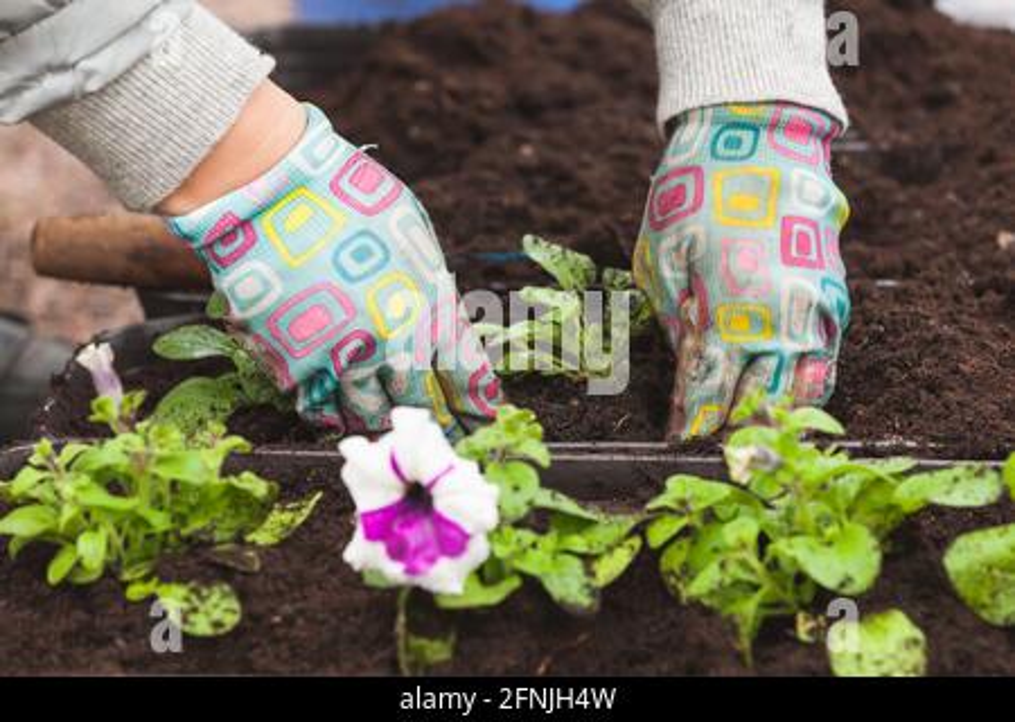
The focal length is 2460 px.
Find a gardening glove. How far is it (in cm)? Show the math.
Location: (745, 260)
Endpoints: (716, 429), (752, 104)
Size in pixels = sqrt((752 - 716)**2 + (429 - 104)**2) = 327 px
Physical size ~ 14.5 cm
Depth = focal length * physical size / size in pixels = 2460 * 14.5 / 327 = 109.1 cm
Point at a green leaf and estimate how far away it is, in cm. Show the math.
Location: (950, 488)
Endpoints: (896, 492), (1000, 483)
Size in pixels = sqrt((1000 - 896)**2 + (492 - 483)**2) = 104 px
Physical size ~ 3.9 cm
Depth = focal length * physical size / size in pixels = 2460 * 3.9 / 104 = 92.2 cm
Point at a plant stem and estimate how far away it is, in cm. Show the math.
Location: (402, 632)
Endpoints: (402, 590), (404, 675)
Size in pixels = sqrt((404 - 402)**2 + (675 - 590)**2) = 85 px
Physical size ~ 3.2 cm
Depth = focal length * physical size / size in pixels = 2460 * 3.2 / 85 = 92.6 cm
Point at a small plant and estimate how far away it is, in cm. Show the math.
Location: (792, 520)
Endpoints: (662, 556), (991, 470)
Size in pixels = sqrt((991 - 662)**2 + (556 - 470)**2) = 340 px
Physical size ~ 12.8 cm
Depth = focal length * physical size / size in pixels = 2460 * 12.8 / 340 = 92.6 cm
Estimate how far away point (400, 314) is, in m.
1.04
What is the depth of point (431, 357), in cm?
105.7
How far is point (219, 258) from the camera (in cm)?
105.3
